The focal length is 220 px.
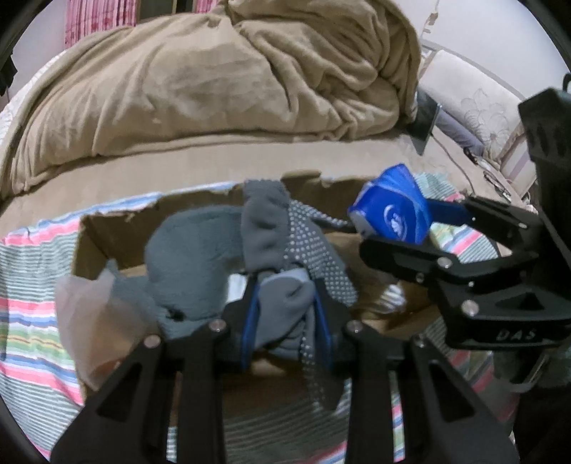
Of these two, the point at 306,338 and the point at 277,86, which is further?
the point at 277,86

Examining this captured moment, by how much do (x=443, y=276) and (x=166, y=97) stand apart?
0.360 m

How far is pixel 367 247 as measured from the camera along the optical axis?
109 mm

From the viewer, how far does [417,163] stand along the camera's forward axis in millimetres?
464

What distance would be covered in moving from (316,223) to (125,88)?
1.075ft

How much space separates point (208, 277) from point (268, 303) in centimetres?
3.5

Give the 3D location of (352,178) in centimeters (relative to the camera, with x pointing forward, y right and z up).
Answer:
(16.6, 5.4, 4.2)

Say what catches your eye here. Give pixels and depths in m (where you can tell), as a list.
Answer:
- cable (455, 160)
- open cardboard box (96, 236): 0.111 m
- translucent plastic bag (89, 321)

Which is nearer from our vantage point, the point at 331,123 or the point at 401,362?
the point at 401,362

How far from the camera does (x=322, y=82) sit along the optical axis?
1.091ft

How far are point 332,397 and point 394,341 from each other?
3.7cm

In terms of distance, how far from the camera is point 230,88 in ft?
0.886

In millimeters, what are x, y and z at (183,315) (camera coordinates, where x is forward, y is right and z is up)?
(99, -52, -44)

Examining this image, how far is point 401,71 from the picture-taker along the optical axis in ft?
1.181

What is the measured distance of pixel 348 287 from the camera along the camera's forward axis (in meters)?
0.131

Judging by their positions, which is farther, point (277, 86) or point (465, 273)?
point (277, 86)

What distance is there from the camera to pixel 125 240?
127mm

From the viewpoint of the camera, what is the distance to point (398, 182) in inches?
4.90
